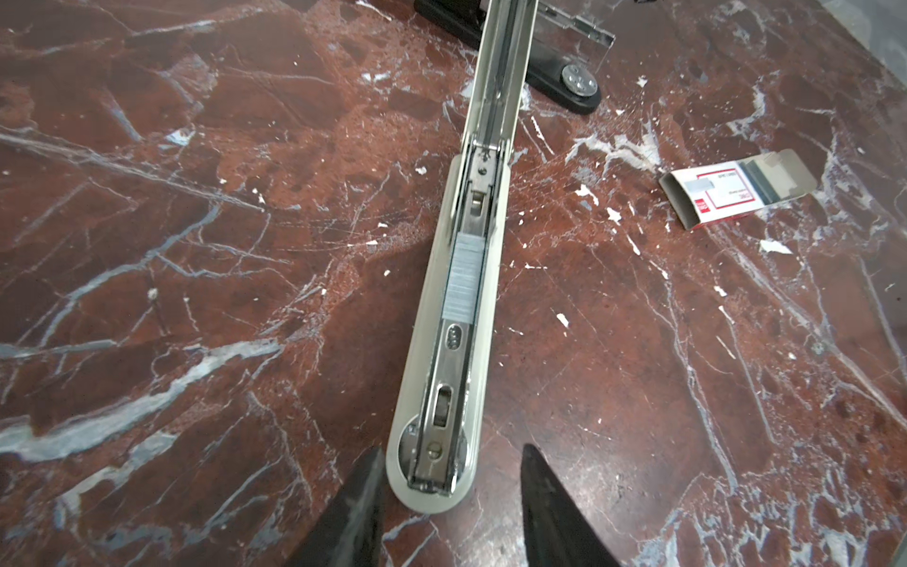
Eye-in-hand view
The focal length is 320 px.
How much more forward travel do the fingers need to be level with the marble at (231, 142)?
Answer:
4.8 inches
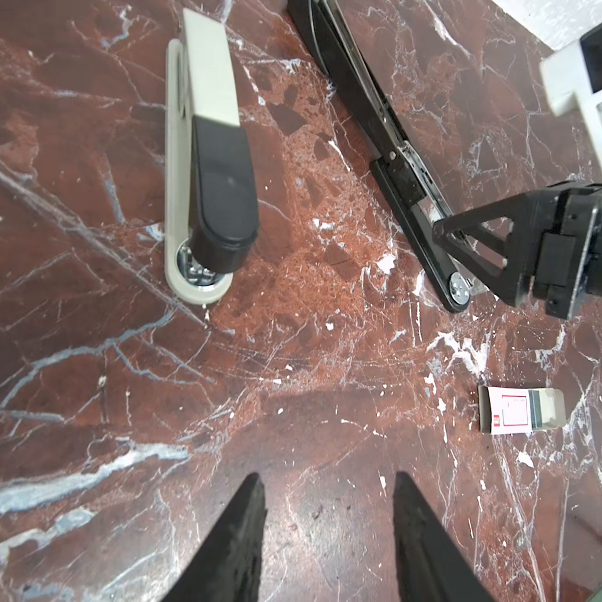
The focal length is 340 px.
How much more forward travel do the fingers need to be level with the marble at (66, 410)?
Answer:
2.4 inches
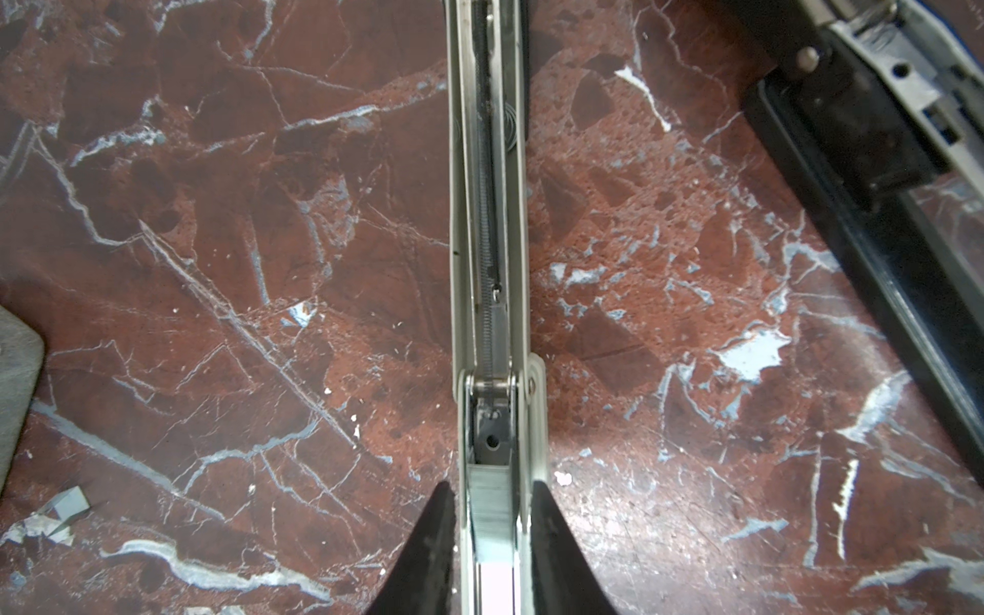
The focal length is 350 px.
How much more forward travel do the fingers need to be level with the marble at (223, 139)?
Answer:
4.1 inches
